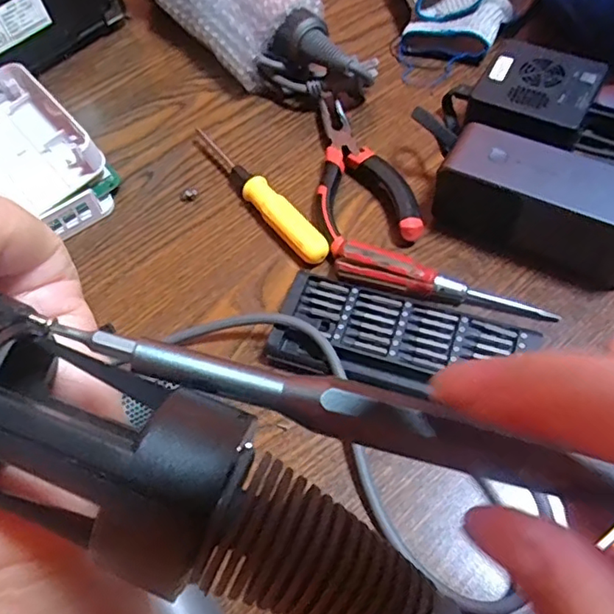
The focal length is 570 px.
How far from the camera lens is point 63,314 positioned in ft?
0.394

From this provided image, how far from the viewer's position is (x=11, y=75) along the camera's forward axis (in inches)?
17.70

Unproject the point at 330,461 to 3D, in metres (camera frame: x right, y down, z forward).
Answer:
(0.014, 0.089, 0.329)

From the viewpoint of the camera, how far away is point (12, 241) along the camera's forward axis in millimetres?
104

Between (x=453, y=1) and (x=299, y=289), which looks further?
(x=453, y=1)

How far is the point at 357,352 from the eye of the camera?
1.137 ft

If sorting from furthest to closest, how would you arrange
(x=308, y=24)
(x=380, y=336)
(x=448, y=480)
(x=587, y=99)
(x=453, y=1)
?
(x=453, y=1), (x=308, y=24), (x=587, y=99), (x=380, y=336), (x=448, y=480)

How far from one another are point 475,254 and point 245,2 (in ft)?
0.889

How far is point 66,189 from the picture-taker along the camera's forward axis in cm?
42.4

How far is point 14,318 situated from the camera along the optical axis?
0.315ft

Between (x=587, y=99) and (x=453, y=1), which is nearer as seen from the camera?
(x=587, y=99)

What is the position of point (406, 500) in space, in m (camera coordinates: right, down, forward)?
(0.054, 0.106, 0.315)

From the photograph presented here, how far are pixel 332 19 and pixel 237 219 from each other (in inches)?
10.06

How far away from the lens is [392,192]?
15.92 inches

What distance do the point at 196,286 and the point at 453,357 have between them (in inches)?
6.98

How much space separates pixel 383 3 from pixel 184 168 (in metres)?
0.264

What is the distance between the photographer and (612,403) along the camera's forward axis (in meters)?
0.079

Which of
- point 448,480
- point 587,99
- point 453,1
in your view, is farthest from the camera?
point 453,1

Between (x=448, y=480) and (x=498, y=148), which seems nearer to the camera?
(x=448, y=480)

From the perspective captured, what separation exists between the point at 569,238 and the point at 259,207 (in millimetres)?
207

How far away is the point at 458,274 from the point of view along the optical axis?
0.386 m

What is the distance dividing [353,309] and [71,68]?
37.8cm

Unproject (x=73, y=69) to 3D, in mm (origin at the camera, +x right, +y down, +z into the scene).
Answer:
(-217, -220, 532)
